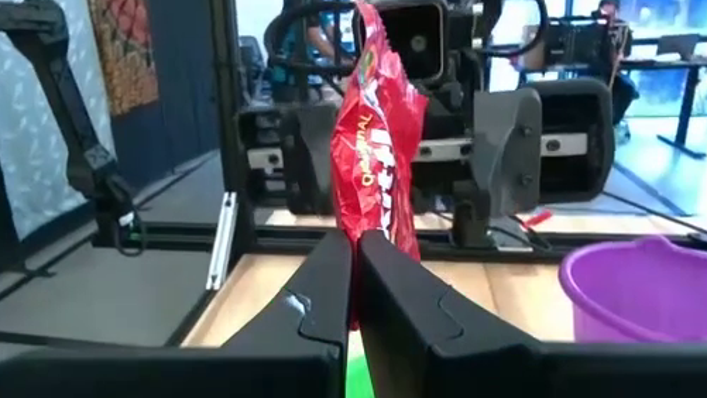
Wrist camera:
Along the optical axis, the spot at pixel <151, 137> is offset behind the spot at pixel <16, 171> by 4.0 feet.
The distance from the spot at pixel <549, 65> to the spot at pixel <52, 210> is 12.5 feet.
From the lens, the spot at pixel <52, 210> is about 8.4 feet away.
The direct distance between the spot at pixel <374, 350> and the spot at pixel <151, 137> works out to 12.7 feet.
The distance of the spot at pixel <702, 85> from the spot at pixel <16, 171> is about 17.6 feet.
